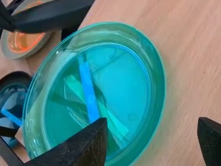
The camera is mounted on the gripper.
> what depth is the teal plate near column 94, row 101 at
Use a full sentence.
In this image, the depth of the teal plate near column 94, row 101 is roughly 20.3cm.
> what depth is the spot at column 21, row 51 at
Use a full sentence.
In this image, the depth of the spot at column 21, row 51 is roughly 57.0cm.
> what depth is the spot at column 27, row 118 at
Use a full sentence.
In this image, the depth of the spot at column 27, row 118 is roughly 21.6cm.
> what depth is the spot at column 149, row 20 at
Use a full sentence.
In this image, the depth of the spot at column 149, row 20 is roughly 21.3cm.
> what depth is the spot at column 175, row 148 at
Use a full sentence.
In this image, the depth of the spot at column 175, row 148 is roughly 15.3cm.
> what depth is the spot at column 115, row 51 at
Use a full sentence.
In this image, the depth of the spot at column 115, row 51 is roughly 21.3cm.
